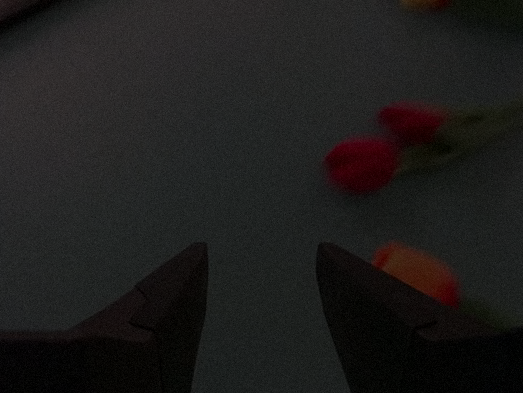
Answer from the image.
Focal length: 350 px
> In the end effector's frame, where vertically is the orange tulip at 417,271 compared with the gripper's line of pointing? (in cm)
Down 3.9cm
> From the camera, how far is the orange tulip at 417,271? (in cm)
17.8cm
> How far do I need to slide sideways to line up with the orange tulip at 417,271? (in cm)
Right 8.3cm
